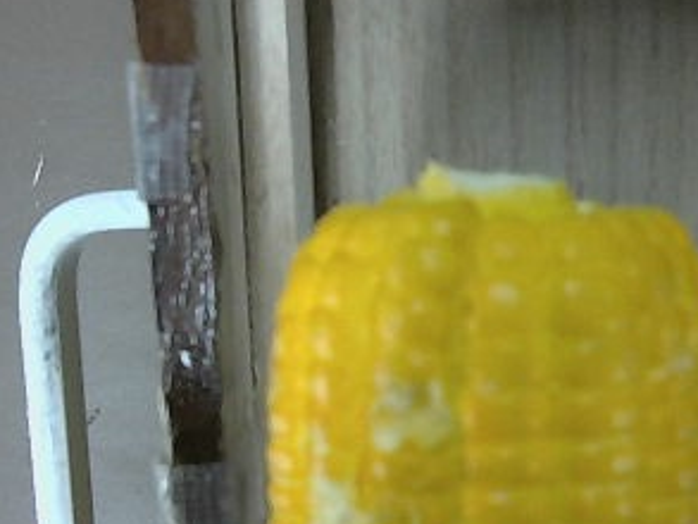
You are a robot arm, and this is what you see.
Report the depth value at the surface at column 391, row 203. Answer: about 5in
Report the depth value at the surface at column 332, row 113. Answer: about 9in
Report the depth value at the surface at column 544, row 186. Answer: about 5in
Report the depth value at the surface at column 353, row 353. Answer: about 4in
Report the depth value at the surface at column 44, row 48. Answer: about 14in
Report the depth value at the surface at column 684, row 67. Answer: about 9in
